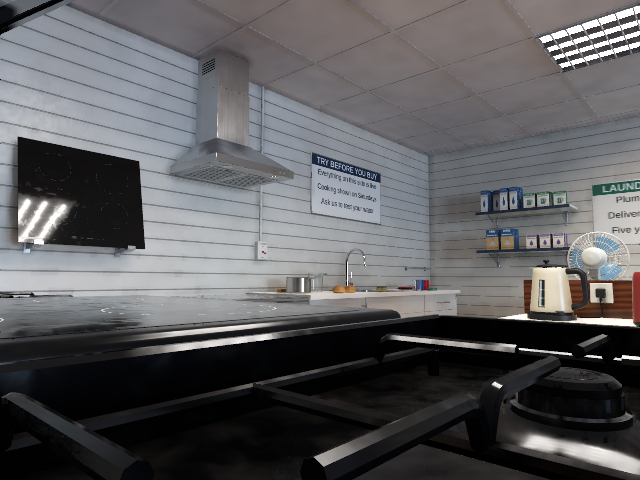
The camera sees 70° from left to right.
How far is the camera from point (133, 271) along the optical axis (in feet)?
8.512

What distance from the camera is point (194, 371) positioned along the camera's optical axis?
0.250 metres

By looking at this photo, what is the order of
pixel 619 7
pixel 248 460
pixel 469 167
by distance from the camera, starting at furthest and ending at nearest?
pixel 469 167, pixel 619 7, pixel 248 460

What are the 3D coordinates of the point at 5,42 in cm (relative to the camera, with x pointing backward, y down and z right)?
(-218.2, -94.7, -150.7)

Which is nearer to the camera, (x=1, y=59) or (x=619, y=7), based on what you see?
(x=1, y=59)

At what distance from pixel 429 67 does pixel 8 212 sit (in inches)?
103.20

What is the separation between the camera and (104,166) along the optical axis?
2.434m

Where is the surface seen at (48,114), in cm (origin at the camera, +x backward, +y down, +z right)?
(-230.6, -63.6, -137.5)

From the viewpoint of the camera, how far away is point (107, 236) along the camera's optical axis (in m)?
2.346

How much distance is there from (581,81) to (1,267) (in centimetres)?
379.4

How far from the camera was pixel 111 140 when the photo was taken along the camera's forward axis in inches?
99.98

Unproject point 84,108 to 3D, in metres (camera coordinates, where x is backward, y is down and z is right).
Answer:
(-2.440, -0.705, -1.262)

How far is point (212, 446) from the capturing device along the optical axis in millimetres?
222

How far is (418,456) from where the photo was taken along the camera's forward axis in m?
0.211

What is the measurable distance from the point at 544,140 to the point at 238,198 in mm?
3127

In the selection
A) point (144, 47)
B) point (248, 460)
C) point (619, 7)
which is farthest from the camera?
point (144, 47)

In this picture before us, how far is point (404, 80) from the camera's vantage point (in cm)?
328.4

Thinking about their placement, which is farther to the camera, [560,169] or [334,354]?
[560,169]

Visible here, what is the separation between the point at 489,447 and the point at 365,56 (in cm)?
306.4

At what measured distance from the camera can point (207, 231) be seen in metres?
2.981

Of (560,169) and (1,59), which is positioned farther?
(560,169)

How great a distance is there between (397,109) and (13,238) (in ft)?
9.585

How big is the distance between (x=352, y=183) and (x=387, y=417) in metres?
4.037
